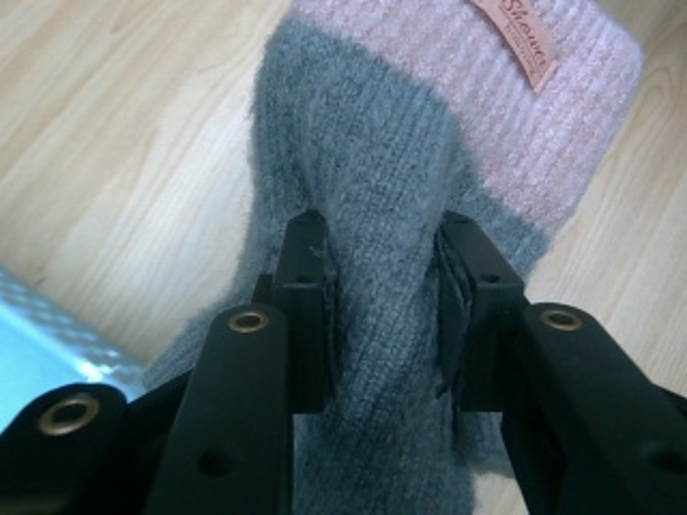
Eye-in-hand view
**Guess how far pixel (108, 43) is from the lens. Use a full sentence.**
Pixel (108, 43) lies at roughly 28.5 cm from the camera.

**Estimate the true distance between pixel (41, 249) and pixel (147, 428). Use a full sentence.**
Measured in 3D, the distance from pixel (41, 249) to pixel (147, 428) is 23.4 cm.

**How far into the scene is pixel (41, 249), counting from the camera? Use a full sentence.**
The distance from the camera to pixel (41, 249) is 25.4 cm.

